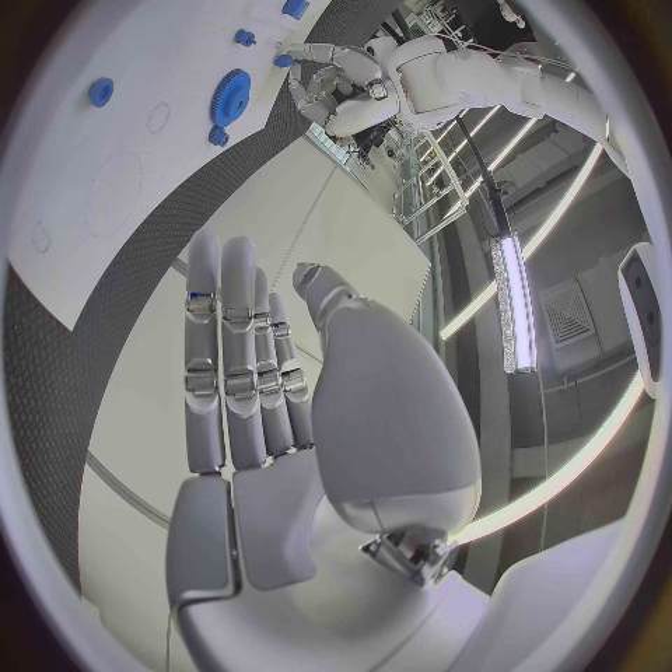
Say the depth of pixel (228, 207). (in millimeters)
About 969 mm
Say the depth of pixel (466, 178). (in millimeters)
About 2394 mm
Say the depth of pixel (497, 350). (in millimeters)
About 1781 mm
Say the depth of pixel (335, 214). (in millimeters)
About 1147 mm
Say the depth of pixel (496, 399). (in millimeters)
About 1659 mm
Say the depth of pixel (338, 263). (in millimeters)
About 1203 mm
